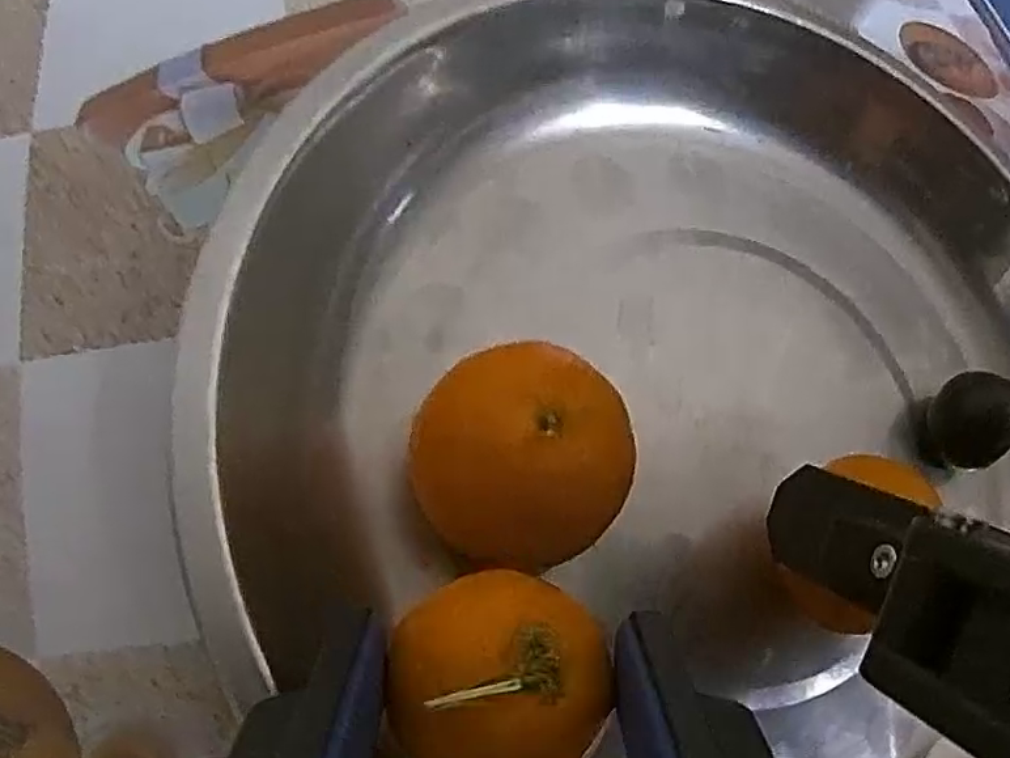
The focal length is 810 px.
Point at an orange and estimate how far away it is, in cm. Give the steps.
Position in the image: (523, 444)
Edge pixels: (443, 541), (598, 372)
Apparent size = sqrt((598 - 443)^2 + (541 - 372)^2) = 229 px
Real size: about 4.0 cm
Depth = focal length * real size / apparent size = 810 * 4.0 / 229 = 14.1 cm
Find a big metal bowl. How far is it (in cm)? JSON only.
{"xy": [690, 183], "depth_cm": 19.7}
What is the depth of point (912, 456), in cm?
18.7
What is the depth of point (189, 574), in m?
0.114
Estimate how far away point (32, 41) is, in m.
0.173
